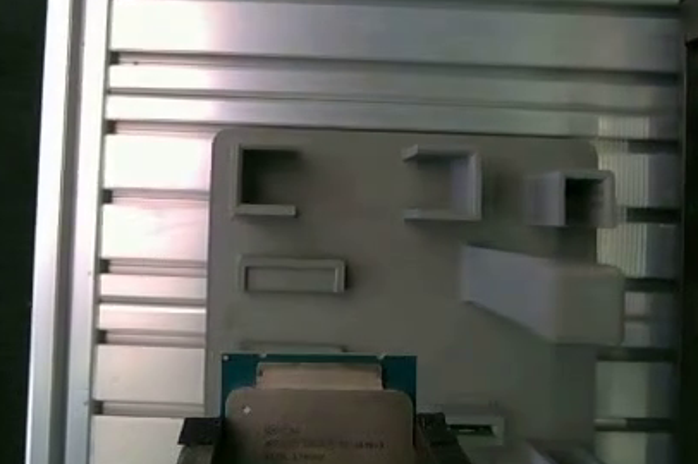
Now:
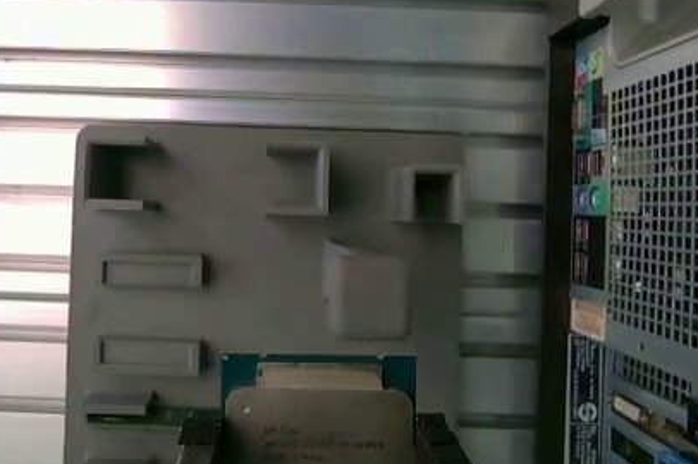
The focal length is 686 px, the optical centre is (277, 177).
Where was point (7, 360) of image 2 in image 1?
[142, 364]
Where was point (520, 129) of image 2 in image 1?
[652, 134]
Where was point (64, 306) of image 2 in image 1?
[200, 312]
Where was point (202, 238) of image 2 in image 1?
[339, 243]
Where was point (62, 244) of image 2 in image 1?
[197, 249]
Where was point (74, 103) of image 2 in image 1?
[206, 108]
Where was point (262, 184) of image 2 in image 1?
[399, 189]
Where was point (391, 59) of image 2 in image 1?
[523, 64]
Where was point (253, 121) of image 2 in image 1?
[387, 125]
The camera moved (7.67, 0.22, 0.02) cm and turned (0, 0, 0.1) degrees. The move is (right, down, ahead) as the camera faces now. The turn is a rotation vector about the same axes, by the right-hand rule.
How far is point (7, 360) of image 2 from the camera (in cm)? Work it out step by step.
Match in image 1: (142, 364)
Lens distortion: small
Without the rotation = (142, 364) rotated by (0, 0, -0.1) degrees = (142, 364)
Shift in x = 142 - 7 = 135 px
Pixels from centre = 142 - 277 = -135 px
Depth = (focal length * move right - pixels from centre * move ahead) / shift = (686 * 7.67 - (-135) * 0.02) / 135 = (5261.62 - (-2.7)) / 135 = 5264.32 / 135 = 39.0 cm
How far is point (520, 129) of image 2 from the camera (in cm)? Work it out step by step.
Match in image 1: (652, 134)
Lens distortion: small
Without the rotation = (652, 134) rotated by (0, 0, -0.1) degrees = (652, 133)
Shift in x = 652 - 520 = 132 px
Pixels from centre = 652 - 277 = 375 px
Depth = (focal length * move right - pixels from centre * move ahead) / shift = (686 * 7.67 - 375 * 0.02) / 132 = (5261.62 - 7.5) / 132 = 5254.12 / 132 = 39.8 cm
